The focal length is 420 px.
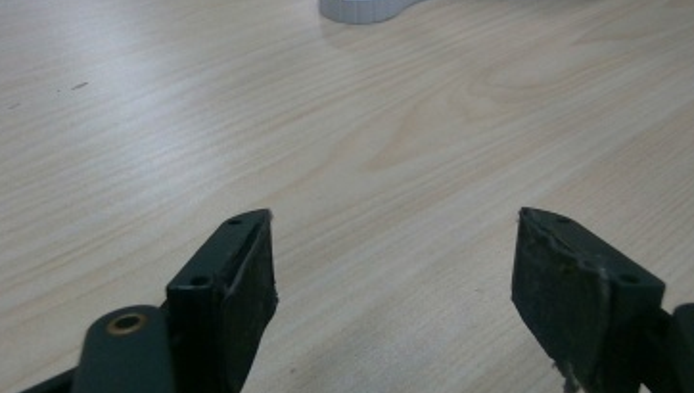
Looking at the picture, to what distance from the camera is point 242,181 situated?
0.178m

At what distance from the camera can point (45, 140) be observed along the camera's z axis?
0.204 metres

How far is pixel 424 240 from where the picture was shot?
0.499 feet

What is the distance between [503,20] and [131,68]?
0.746 feet

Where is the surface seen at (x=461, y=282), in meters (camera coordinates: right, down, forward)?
(0.039, 0.029, 0.139)

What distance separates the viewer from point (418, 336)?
0.128m

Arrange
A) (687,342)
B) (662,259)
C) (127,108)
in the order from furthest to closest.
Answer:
(127,108) > (662,259) > (687,342)

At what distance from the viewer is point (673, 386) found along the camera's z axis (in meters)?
0.058

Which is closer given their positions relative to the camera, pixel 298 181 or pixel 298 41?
pixel 298 181

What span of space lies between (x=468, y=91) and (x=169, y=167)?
0.488 ft

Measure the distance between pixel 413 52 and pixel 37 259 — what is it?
204 mm

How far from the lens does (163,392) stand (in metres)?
0.052

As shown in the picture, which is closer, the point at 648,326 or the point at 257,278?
the point at 648,326

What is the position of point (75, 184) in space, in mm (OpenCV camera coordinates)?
(-117, -5, 183)

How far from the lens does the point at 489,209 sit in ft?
0.524

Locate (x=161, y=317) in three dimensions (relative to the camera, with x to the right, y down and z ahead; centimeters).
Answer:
(-2.9, 1.9, 6.7)

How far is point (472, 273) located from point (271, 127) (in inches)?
4.56

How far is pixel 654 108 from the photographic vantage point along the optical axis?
0.640ft

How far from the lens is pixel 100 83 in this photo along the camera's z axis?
236 millimetres

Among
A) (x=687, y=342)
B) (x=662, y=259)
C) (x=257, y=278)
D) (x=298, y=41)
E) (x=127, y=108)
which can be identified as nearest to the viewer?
(x=687, y=342)

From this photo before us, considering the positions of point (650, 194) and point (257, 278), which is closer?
point (257, 278)

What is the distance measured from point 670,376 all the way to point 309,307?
99 mm

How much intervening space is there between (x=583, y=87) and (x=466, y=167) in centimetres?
8.9
